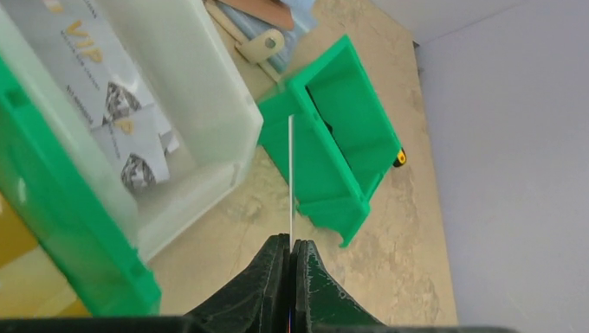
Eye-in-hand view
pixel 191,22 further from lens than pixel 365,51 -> No.
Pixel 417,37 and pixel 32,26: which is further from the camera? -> Pixel 417,37.
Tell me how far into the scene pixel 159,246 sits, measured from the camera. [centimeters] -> ~23 cm.
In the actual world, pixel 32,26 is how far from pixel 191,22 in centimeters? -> ~9 cm.
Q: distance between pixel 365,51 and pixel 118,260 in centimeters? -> ~50 cm.
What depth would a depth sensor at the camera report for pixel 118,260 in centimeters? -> ~17 cm.
